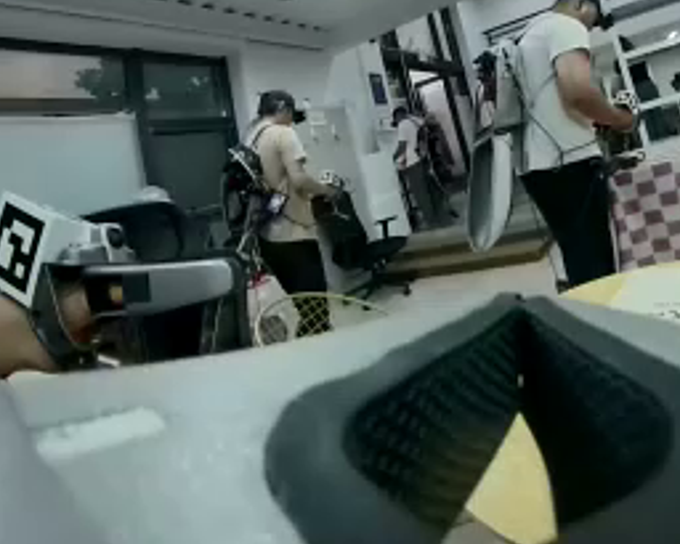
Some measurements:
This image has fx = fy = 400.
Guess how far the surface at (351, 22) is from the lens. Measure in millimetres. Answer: around 4386 mm
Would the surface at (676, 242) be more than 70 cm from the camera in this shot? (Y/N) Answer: Y
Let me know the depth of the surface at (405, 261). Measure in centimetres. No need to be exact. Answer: around 440 cm
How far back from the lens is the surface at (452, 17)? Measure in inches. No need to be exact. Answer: around 172 in
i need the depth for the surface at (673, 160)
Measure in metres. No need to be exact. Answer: around 1.24 m
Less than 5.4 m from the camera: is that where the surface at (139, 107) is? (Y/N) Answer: Y
